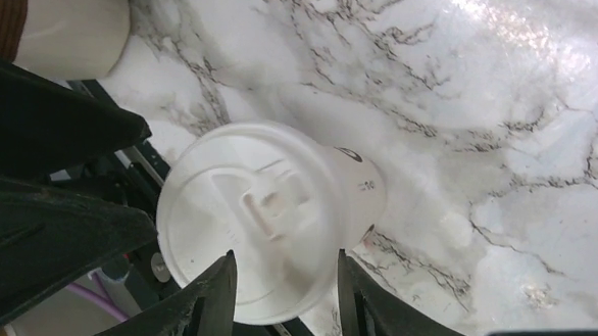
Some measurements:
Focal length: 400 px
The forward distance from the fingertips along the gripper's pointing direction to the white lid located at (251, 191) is 25 millimeters.
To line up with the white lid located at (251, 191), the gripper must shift left.
